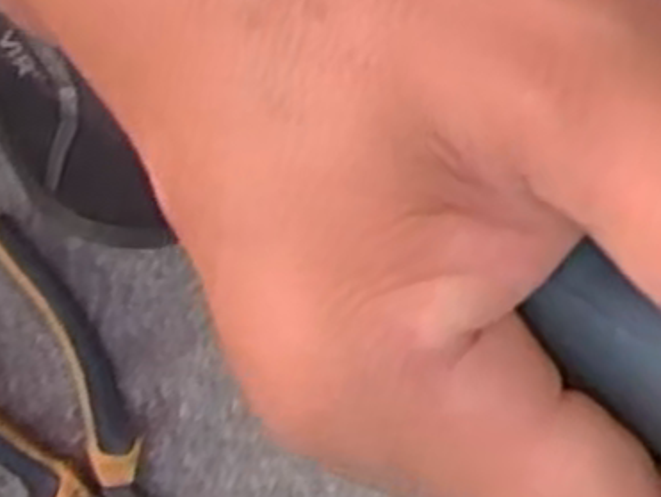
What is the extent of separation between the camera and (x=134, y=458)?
1.552 feet

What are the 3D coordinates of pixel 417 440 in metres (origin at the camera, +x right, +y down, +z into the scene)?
(0.011, 0.025, 0.174)

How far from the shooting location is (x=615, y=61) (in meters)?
0.163

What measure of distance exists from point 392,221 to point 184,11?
42mm

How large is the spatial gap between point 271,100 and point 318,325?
0.030m

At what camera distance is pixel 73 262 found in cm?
50.4

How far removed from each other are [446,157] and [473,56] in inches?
0.52

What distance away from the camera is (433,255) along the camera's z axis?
6.70 inches

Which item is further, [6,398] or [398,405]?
[6,398]

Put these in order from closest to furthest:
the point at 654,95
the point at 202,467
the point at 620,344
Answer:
1. the point at 654,95
2. the point at 620,344
3. the point at 202,467

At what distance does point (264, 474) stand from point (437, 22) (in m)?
0.343

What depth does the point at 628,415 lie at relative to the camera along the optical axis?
18.9cm

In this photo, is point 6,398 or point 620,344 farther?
point 6,398

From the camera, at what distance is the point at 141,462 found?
480mm

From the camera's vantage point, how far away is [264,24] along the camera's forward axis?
6.86 inches

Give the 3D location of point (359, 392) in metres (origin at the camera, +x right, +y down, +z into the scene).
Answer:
(0.004, 0.019, 0.173)

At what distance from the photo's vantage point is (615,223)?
167 mm

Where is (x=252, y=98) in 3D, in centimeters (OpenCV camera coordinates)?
(-1.0, -2.0, 17.7)

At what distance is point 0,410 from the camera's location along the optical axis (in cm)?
49.3

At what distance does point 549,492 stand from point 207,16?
0.079 m

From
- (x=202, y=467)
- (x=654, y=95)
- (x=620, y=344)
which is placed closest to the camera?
(x=654, y=95)

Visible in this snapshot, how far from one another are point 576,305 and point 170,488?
0.327 meters
